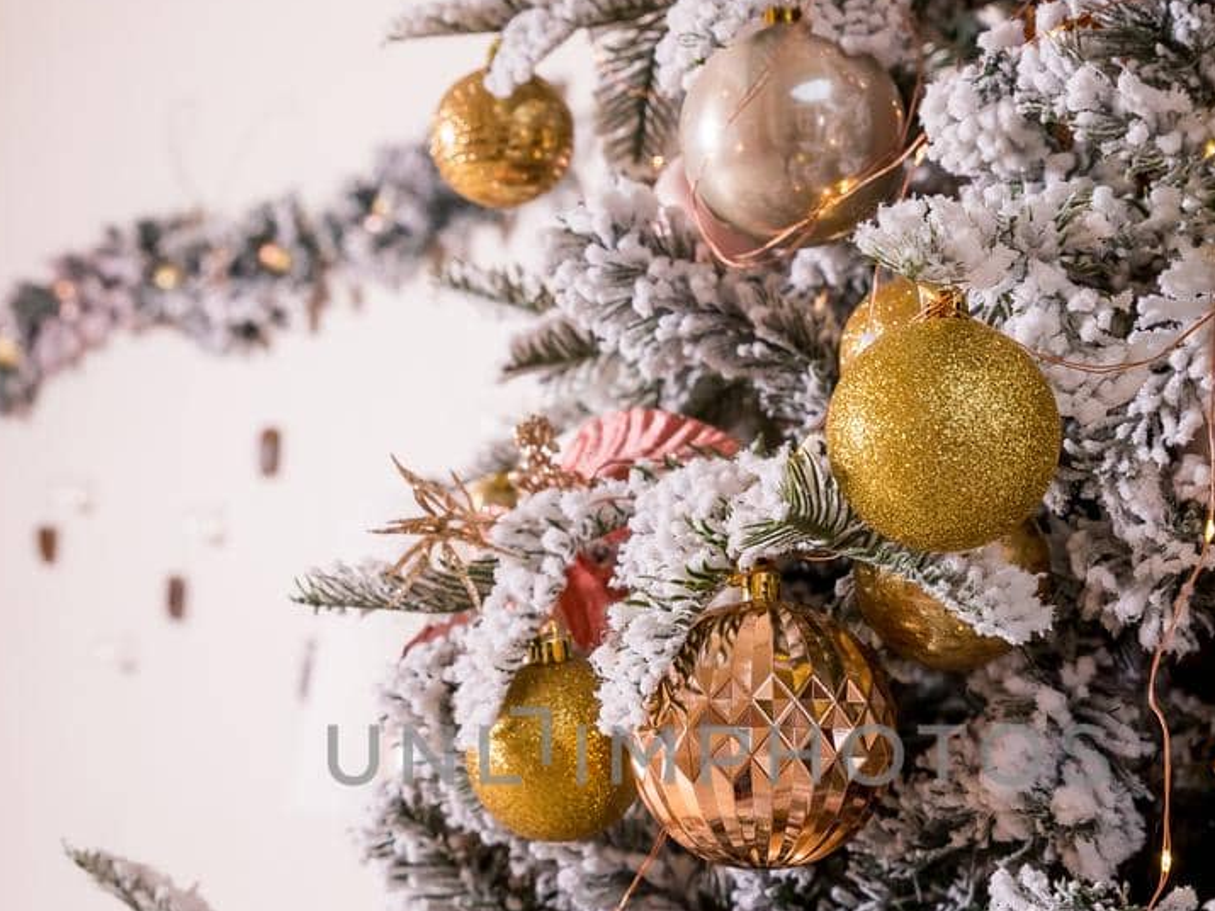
Tell me if the rose gold faceted ornament @ (767, 733) would slide into a 4 cm opening without touching the sides. (yes/no)
Answer: no
I want to know how far the rose gold faceted ornament @ (767, 733) is from the camera. [centimeters]
Answer: 66.8
